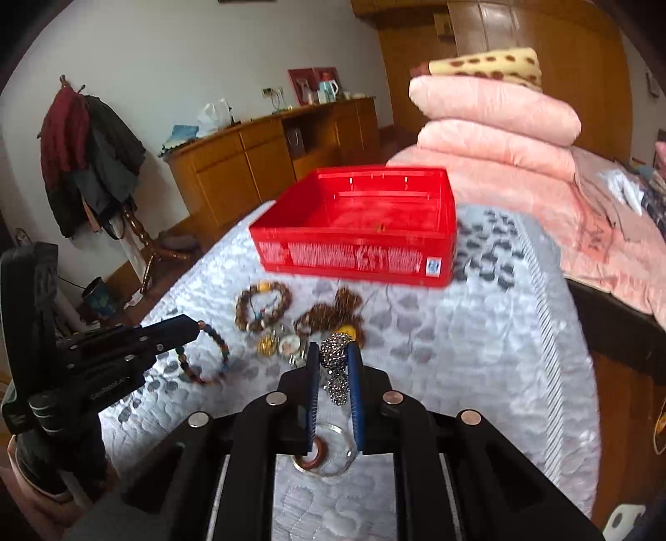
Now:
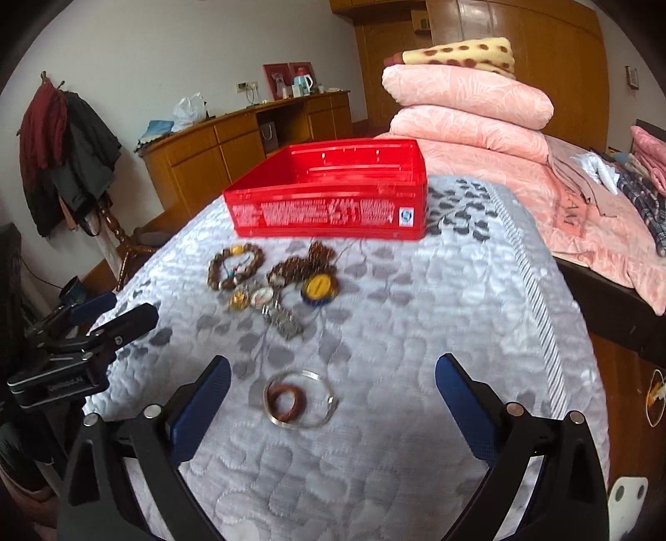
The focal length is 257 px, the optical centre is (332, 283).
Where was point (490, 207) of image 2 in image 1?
[517, 246]
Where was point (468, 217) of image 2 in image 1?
[495, 259]
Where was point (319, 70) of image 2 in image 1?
[344, 75]
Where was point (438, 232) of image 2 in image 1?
[464, 278]
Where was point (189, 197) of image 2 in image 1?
[215, 203]
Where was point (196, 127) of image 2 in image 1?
[221, 133]
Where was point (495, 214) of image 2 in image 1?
[522, 256]
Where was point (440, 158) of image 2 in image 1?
[468, 177]
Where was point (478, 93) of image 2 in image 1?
[506, 107]
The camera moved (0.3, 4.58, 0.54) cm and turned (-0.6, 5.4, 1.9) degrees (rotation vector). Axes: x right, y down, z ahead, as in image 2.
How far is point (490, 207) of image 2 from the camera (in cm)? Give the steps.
In image 1: (517, 246)
Lens distortion: too large to triangulate
Depth ≈ 30.8 cm
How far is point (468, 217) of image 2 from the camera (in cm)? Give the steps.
In image 1: (495, 259)
Lens distortion: too large to triangulate
Depth ≈ 29.3 cm
